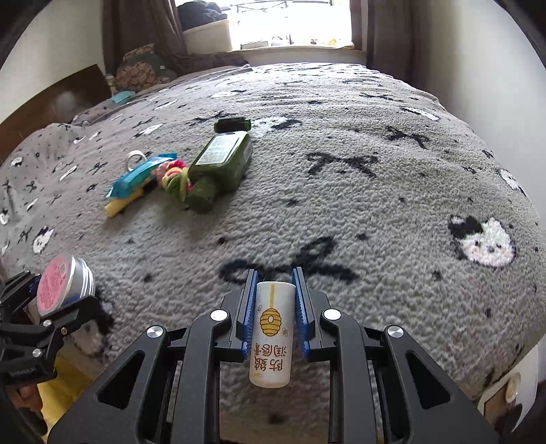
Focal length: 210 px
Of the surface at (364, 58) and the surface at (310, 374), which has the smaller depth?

The surface at (310, 374)

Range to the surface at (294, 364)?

9.5 cm

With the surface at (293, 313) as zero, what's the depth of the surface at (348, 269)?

2.9 cm

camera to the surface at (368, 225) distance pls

15.0 cm

